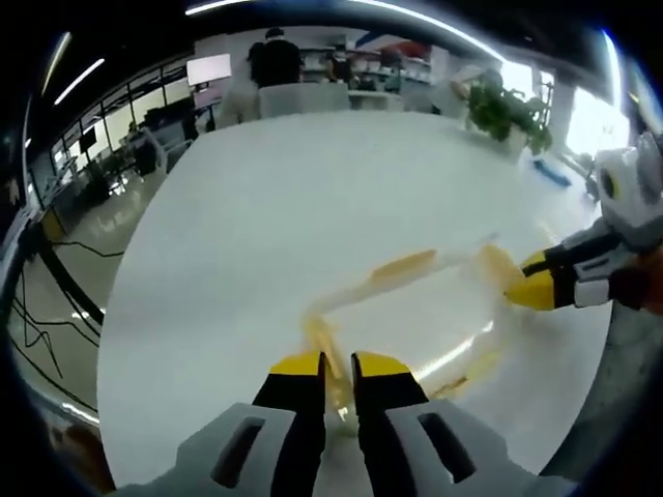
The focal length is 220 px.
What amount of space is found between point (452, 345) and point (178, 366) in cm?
21.5

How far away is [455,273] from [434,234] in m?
0.059

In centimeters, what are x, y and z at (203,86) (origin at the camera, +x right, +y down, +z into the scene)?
(-147.9, -179.8, 156.4)

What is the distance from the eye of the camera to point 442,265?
0.653 feet

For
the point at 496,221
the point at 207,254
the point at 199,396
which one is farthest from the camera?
the point at 496,221

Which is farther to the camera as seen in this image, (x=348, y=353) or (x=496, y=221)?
(x=496, y=221)

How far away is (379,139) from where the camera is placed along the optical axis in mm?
510

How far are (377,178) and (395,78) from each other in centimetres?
423.1

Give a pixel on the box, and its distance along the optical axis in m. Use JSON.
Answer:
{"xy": [414, 311], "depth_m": 0.165}

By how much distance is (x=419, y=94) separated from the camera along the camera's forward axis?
1.574 meters

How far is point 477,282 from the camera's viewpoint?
0.180 meters

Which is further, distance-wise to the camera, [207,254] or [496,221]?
[496,221]

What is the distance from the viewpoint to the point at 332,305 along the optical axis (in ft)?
0.560

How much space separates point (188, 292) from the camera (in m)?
0.176

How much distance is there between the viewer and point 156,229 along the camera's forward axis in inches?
9.95

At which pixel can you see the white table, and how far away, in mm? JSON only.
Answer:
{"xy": [310, 186], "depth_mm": 311}

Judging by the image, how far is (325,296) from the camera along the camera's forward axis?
0.580ft

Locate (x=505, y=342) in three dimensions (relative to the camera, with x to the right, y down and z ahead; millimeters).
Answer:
(139, 77, 131)

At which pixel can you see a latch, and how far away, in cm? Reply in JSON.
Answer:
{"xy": [321, 337], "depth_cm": 15.1}

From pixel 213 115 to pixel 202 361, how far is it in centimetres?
281.3
